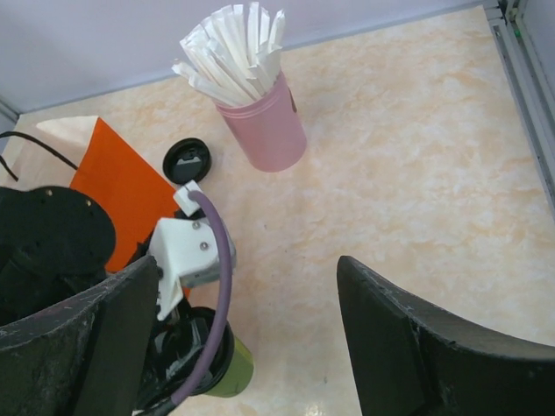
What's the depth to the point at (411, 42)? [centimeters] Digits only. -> 69
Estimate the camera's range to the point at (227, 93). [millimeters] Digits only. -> 506
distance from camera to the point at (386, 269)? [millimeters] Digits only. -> 511
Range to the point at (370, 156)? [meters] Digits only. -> 0.60
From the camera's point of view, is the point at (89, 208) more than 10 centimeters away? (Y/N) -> Y.
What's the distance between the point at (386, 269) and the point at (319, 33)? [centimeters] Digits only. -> 51
